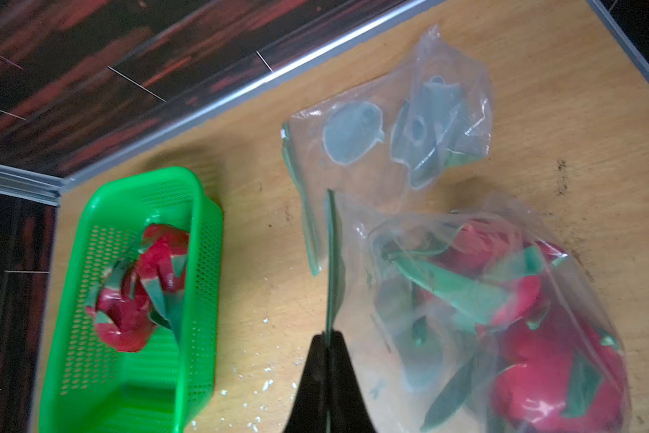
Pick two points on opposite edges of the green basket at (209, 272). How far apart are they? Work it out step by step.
Real size ≈ 25.8 cm
Edges: (61, 297), (217, 305)
Size in pixels = √((217 - 61)² + (305 - 297)²) = 156 px
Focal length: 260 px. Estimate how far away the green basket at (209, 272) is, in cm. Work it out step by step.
Distance from the camera = focal length × real size / size in pixels = 260 × 25.8 / 156 = 43.0 cm
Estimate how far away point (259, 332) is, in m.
0.393
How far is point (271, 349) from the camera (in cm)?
38.1
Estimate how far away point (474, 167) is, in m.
0.349
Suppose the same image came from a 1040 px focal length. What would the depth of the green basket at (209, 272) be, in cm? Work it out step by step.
Distance from the camera = focal length × real size / size in pixels = 1040 × 25.8 / 156 = 172.0 cm
